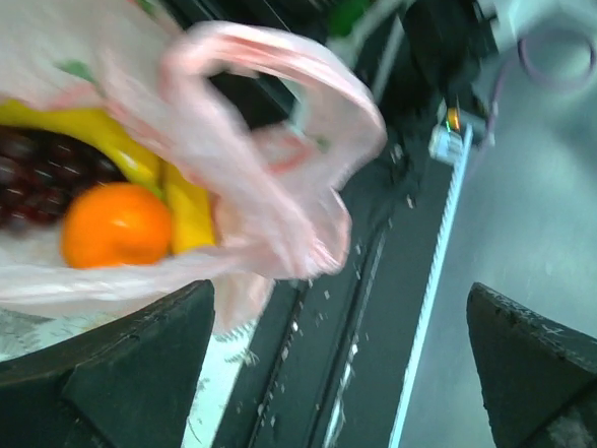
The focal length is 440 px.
i need the depth for the spot at x=225, y=338
Answer in a sentence. -> The range from the camera to the spot at x=225, y=338 is 39.7 cm.
Check whether the distance from the camera to the spot at x=536, y=215 exceeds 21 cm. (yes/no) -> yes
I need the actual distance from the spot at x=588, y=265 to the spot at x=209, y=151, not the on-screen one. Answer in a sentence. -> Taking depth into account, the spot at x=588, y=265 and the spot at x=209, y=151 are 48.5 cm apart.
Any idea how far the spot at x=225, y=338 is from the spot at x=536, y=215? Answer in a sentence. -> The distance separating the spot at x=225, y=338 and the spot at x=536, y=215 is roughly 37.6 cm.
If I'm looking through this camera, how far away is the spot at x=515, y=78? Answer in a sentence. -> Seen from the camera, the spot at x=515, y=78 lies at a depth of 54.4 cm.
Along the viewing direction, how far away is the spot at x=523, y=281? Answer in a sentence. -> The spot at x=523, y=281 sits 46.4 cm from the camera.
